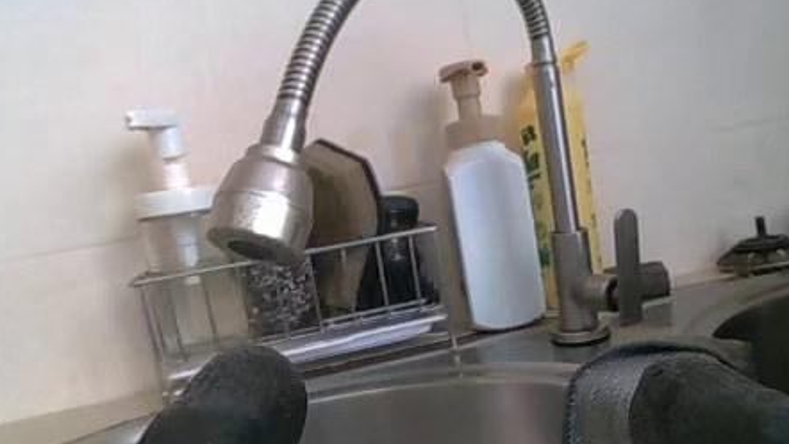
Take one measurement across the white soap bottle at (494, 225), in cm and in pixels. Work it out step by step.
Physical size ≈ 19.0 cm
Edge pixels: (465, 61), (512, 328)
Apparent size = √((512 - 465)² + (328 - 61)²) = 271 px
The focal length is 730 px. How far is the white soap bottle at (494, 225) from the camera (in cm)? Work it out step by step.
Depth = focal length × physical size / apparent size = 730 × 19.0 / 271 = 51.2 cm
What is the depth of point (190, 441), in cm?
7.2
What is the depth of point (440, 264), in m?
0.513
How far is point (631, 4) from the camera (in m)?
0.585
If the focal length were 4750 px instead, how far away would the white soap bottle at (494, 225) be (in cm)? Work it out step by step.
Depth = focal length × physical size / apparent size = 4750 × 19.0 / 271 = 333.0 cm
